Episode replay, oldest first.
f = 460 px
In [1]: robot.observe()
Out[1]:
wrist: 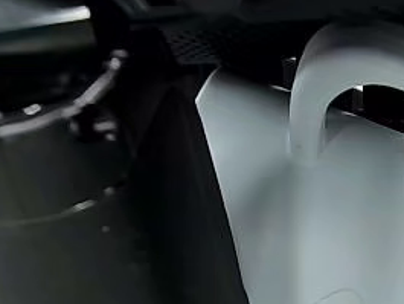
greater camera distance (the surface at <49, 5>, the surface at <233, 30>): surface at <233, 30>
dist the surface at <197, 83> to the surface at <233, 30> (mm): 23
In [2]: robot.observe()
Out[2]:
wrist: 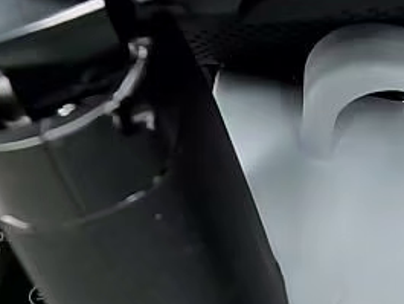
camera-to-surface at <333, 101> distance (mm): 81
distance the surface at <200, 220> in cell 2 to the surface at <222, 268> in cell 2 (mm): 8
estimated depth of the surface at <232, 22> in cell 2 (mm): 75
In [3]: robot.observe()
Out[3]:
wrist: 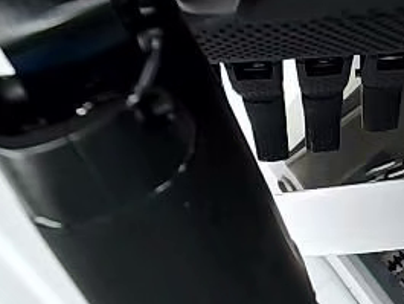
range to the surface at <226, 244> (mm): 64
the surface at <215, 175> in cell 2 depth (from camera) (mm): 65
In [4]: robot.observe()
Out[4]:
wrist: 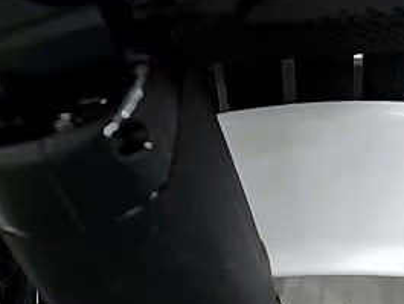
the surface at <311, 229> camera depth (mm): 106
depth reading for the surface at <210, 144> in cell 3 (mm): 62
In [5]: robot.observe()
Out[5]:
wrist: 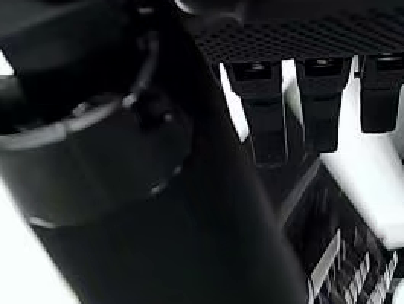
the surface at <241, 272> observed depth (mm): 70
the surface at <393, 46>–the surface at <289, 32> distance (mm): 20
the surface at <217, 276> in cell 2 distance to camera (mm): 65
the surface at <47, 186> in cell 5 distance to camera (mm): 60
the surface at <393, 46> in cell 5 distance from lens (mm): 84
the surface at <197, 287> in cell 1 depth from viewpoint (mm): 64
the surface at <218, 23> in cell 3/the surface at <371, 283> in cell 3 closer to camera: surface at <218, 23> in cell 3
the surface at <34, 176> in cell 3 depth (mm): 57
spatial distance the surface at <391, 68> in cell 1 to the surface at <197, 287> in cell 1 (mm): 45
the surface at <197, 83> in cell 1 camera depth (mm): 96
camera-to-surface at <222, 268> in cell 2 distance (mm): 66
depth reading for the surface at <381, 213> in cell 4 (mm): 102
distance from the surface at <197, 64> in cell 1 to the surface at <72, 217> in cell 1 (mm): 45
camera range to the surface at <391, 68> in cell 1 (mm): 70
